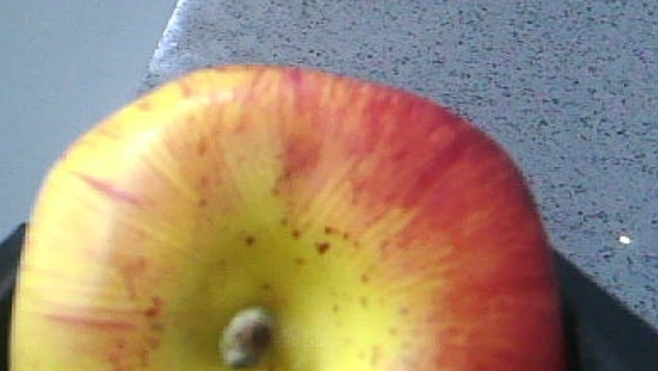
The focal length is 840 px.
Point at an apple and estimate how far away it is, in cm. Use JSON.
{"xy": [286, 305], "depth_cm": 9.2}
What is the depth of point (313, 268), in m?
0.092
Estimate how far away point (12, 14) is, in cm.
167.4
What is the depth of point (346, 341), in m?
0.090
